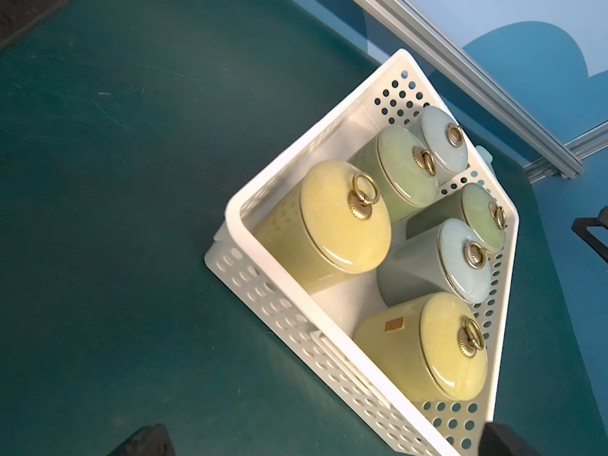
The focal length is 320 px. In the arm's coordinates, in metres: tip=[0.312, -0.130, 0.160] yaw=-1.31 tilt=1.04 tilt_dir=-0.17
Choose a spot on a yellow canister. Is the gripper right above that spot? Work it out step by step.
Yellow canister: pixel (325, 231)
Going straight down, the gripper lands at: (188, 417)
Gap right in the image ≈ 0.043 m
Gap up in the image ≈ 0.099 m
Image right, in the arm's axes = (cos(yaw), sin(yaw)) = (cos(-1.31), sin(-1.31)) = (0.258, -0.966)
Image up, in the arm's axes = (-sin(yaw), cos(yaw)) = (0.966, 0.258)
Move = gap right · image right + gap up · image up = 0.043 · (0.258, -0.966) + 0.099 · (0.966, 0.258) = (0.107, -0.016) m
New position = tip + move = (0.312, -0.130) + (0.107, -0.016) = (0.419, -0.146) m
Length of the move = √(0.107² + (-0.016)²) = 0.108 m
Lined up (within 0.02 m)? 0.108 ≥ 0.02, so no
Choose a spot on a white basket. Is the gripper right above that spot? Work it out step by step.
White basket: pixel (372, 393)
Going straight down, the gripper lands at: (188, 417)
Gap right in the image ≈ 0.100 m
Gap up in the image ≈ 0.013 m
Image right, in the arm's axes = (cos(yaw), sin(yaw)) = (cos(-1.31), sin(-1.31)) = (0.258, -0.966)
Image up, in the arm's axes = (-sin(yaw), cos(yaw)) = (0.966, 0.258)
Move = gap right · image right + gap up · image up = 0.100 · (0.258, -0.966) + 0.013 · (0.966, 0.258) = (0.038, -0.093) m
New position = tip + move = (0.312, -0.130) + (0.038, -0.093) = (0.350, -0.223) m
Length of the move = √(0.038² + (-0.093)²) = 0.100 m
Lined up (within 0.02 m)? 0.100 ≥ 0.02, so no
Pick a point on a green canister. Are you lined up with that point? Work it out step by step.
Green canister: pixel (395, 157)
Going straight down, the gripper lands at: (188, 417)
Gap right in the image ≈ 0.115 m
Gap up in the image ≈ 0.187 m
Image right, in the arm's axes = (cos(yaw), sin(yaw)) = (cos(-1.31), sin(-1.31)) = (0.258, -0.966)
Image up, in the arm's axes = (-sin(yaw), cos(yaw)) = (0.966, 0.258)
Move = gap right · image right + gap up · image up = 0.115 · (0.258, -0.966) + 0.187 · (0.966, 0.258) = (0.210, -0.063) m
New position = tip + move = (0.312, -0.130) + (0.210, -0.063) = (0.522, -0.193) m
Length of the move = √(0.210² + (-0.063)²) = 0.219 m
Lined up (within 0.02 m)? 0.219 ≥ 0.02, so no
